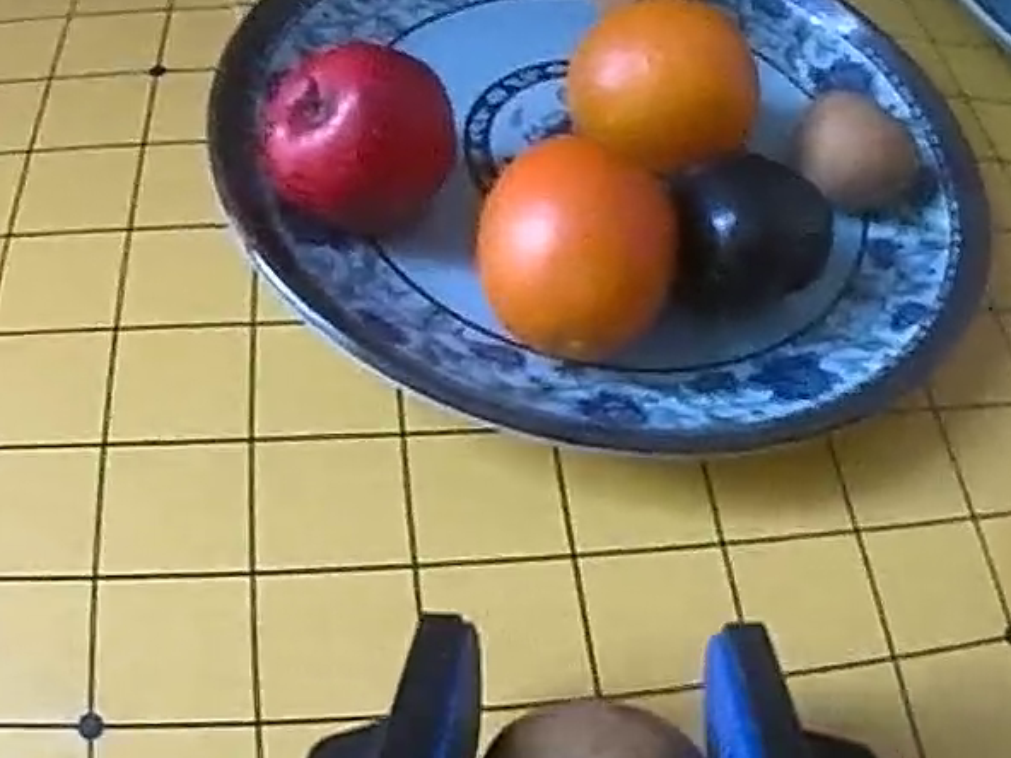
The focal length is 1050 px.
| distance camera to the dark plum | 16.3 centimetres |
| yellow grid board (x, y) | 115,446 |
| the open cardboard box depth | not in frame |
